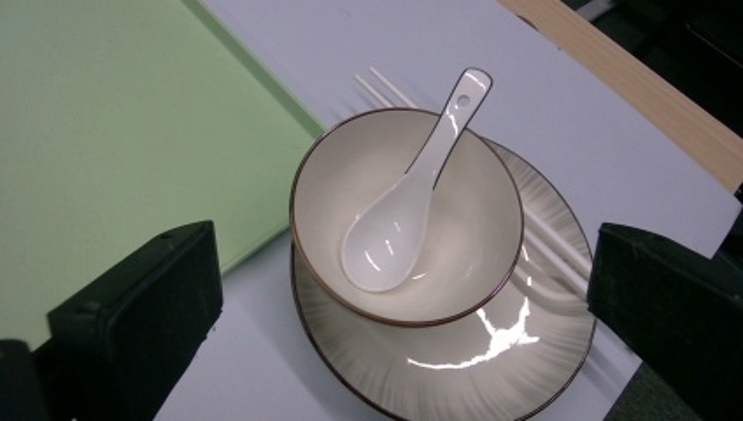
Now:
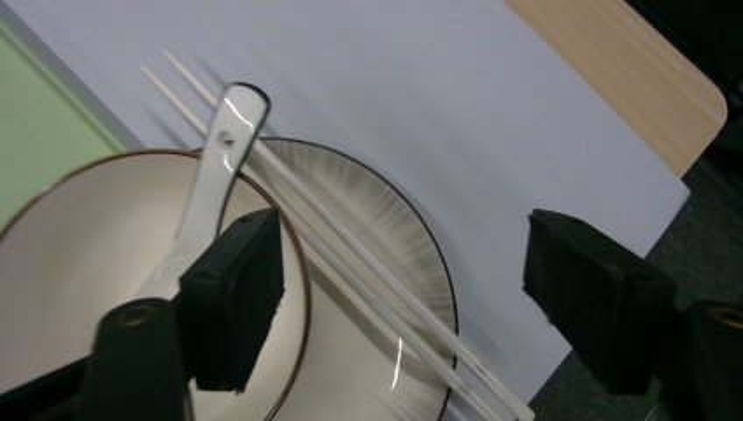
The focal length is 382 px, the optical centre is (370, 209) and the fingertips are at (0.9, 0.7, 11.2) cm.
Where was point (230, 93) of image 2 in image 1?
[469, 71]
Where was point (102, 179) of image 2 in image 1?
[362, 128]
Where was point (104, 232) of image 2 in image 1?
[345, 171]
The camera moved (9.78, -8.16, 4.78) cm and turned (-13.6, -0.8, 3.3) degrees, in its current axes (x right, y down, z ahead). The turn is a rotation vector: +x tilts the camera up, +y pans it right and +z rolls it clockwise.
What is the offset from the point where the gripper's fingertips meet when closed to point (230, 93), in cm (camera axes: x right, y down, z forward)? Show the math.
In image 1: (469, 71)
Lens distortion: small
Without the rotation = (469, 71) rotated by (13.6, 0.8, -3.3) degrees = (476, -51)
Parallax in x = 476 − 230 = 246 px
Pixels from centre = 476 − 370 = 106 px
Depth = (focal length × move right − pixels from centre × move ahead) / parallax = (382 × 9.78 − 106 × 4.78) / 246 = (3735.96 − 506.68) / 246 = 3229.28 / 246 = 13.1 cm
Right of the camera = (x − centre x) × depth / focal length = (230 − 370) × 13.1 / 382 = -4.8 cm
Down from the camera = (y − centre y) × depth / focal length = (93 − 209) × 13.1 / 382 = -4.0 cm
From the fingertips = (right, down, depth) − fingertips = (-4.8, -4.0, 13.1) − (0.9, 0.7, 11.2) = (-5.7, -4.7, 1.9) cm
If I closed now, would that point be between the fingertips? no
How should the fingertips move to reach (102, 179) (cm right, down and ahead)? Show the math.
In image 1: (362, 128)
Lens distortion: small
Without the rotation = (362, 128) rotated by (13.6, 0.8, -3.3) degrees = (359, 27)
Parallax in x = 359 − 102 = 257 px
Pixels from centre = 359 − 370 = -11 px
Depth = (focal length × move right − pixels from centre × move ahead) / parallax = (382 × 9.78 − (-11) × 4.78) / 257 = (3735.96 − (-52.58)) / 257 = 3788.54 / 257 = 14.7 cm
Right of the camera = (x − centre x) × depth / focal length = (102 − 370) × 14.7 / 382 = -10.3 cm
Down from the camera = (y − centre y) × depth / focal length = (179 − 209) × 14.7 / 382 = -1.2 cm
From the fingertips = (right, down, depth) − fingertips = (-10.3, -1.2, 14.7) − (0.9, 0.7, 11.2) = (-11.2, -1.9, 3.5) cm
If I closed now, would that point be between the fingertips? no
